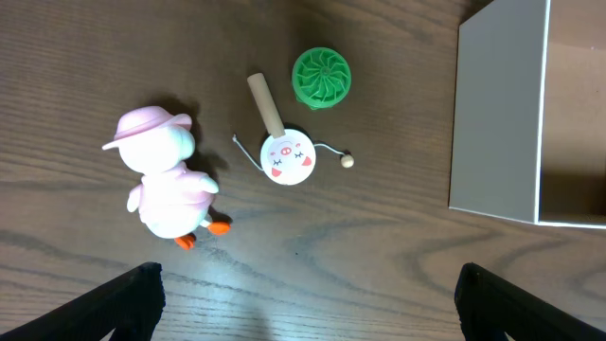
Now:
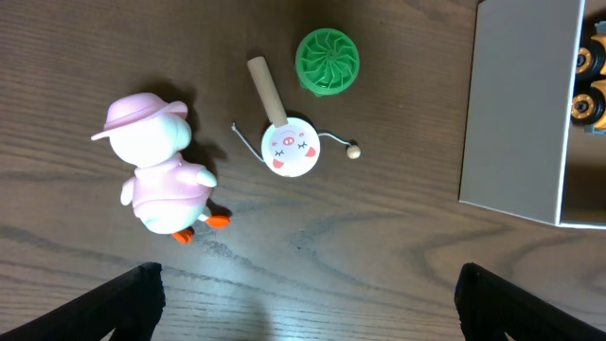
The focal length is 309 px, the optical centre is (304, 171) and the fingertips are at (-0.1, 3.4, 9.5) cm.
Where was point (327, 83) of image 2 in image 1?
[321, 96]
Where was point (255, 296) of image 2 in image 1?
[254, 302]
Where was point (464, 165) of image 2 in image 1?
[452, 173]
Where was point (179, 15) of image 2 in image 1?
[185, 36]
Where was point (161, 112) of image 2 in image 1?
[167, 123]
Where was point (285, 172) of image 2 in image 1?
[283, 181]
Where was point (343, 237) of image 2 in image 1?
[339, 243]
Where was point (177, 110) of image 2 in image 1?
[182, 122]
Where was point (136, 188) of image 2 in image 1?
[143, 194]
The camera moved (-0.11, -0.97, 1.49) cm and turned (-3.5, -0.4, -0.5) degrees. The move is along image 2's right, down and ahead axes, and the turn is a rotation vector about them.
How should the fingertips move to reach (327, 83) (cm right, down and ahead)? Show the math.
Match in image 1: (321, 96)
Lens distortion: small
With the camera's turn undone = (321, 96) rotated by (3.5, 0.4, 0.5) degrees = (324, 76)
Shift in y = 76 − 83 = -7 px, too small to triangulate
Depth ≈ 24.4 cm
Right of the camera = (x − centre x) × depth ÷ focal length = (327 − 304) × 24.4 ÷ 309 = 1.8 cm
Down from the camera = (y − centre y) × depth ÷ focal length = (83 − 171) × 24.4 ÷ 309 = -6.9 cm
Offset = (right, down, depth) − fingertips = (1.8, -6.9, 24.4) − (-0.1, 3.4, 9.5) = (1.9, -10.3, 14.9) cm
Between the fingers? no
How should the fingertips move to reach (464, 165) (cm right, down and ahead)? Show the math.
Match in image 1: (452, 173)
Lens distortion: small
With the camera's turn undone = (452, 173) rotated by (3.5, 0.4, 0.5) degrees = (455, 155)
Shift in y = 155 − 165 = -10 px
Pixels from centre = 155 − 171 = -16 px
Depth = (focal length × move down − pixels from centre × move ahead) ÷ shift = (309 × (-0.97) − (-16) × 1.49) ÷ (-10) = (-299.73 − (-23.84)) ÷ (-10) = -275.89 ÷ (-10) = 27.6 cm
Right of the camera = (x − centre x) × depth ÷ focal length = (464 − 304) × 27.6 ÷ 309 = 14.3 cm
Down from the camera = (y − centre y) × depth ÷ focal length = (165 − 171) × 27.6 ÷ 309 = -0.5 cm
Offset = (right, down, depth) − fingertips = (14.3, -0.5, 27.6) − (-0.1, 3.4, 9.5) = (14.4, -3.9, 18.1) cm
Between the fingers? no
